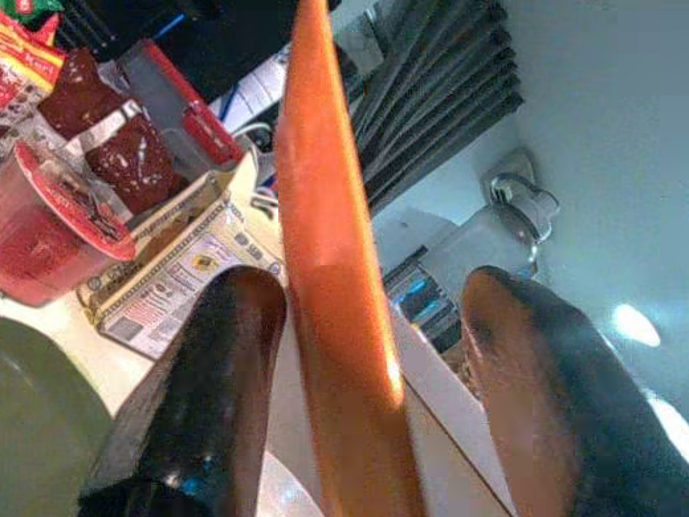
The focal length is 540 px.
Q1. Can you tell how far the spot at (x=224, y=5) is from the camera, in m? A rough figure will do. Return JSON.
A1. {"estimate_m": 0.60}

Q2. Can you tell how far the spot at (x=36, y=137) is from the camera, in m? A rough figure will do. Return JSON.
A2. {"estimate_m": 0.46}

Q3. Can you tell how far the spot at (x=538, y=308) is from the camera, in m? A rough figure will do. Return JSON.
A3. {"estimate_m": 0.08}

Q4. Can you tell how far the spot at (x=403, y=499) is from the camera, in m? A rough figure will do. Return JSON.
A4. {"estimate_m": 0.08}

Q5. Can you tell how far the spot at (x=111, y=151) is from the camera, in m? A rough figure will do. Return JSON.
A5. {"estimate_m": 0.49}

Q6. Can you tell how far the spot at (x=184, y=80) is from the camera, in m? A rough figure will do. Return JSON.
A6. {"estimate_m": 0.57}

